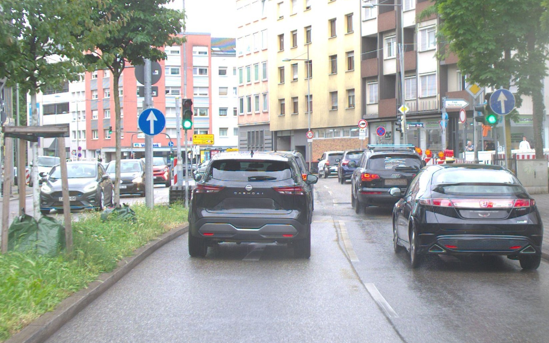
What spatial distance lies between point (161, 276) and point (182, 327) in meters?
4.35

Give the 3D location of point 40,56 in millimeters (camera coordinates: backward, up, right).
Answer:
(-13455, 1343, -2756)

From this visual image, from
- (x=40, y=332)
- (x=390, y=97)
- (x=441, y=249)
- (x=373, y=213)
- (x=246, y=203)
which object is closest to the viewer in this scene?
(x=40, y=332)

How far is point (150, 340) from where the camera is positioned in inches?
371

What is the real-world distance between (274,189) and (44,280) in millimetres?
5223

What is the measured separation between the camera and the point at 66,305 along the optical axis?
10.5 meters

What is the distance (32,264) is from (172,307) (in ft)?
5.66

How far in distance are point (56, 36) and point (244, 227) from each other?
4378mm

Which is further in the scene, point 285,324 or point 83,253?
point 83,253

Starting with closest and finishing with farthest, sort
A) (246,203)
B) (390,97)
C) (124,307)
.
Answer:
(124,307) < (246,203) < (390,97)

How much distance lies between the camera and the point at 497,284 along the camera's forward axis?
562 inches

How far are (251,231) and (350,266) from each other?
1491mm

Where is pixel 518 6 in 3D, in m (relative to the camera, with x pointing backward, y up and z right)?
(-25.85, 3.71, 5.52)

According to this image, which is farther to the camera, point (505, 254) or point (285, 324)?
point (505, 254)

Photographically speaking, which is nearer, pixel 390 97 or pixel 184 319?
pixel 184 319

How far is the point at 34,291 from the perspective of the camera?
403 inches

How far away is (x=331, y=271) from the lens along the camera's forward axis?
50.3ft

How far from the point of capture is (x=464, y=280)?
14.5 metres

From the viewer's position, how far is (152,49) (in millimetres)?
20072

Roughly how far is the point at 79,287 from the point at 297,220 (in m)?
5.04

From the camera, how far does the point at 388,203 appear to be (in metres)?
28.7

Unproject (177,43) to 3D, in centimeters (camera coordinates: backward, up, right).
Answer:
(-2003, 222, -170)

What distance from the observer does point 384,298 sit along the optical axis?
12460mm
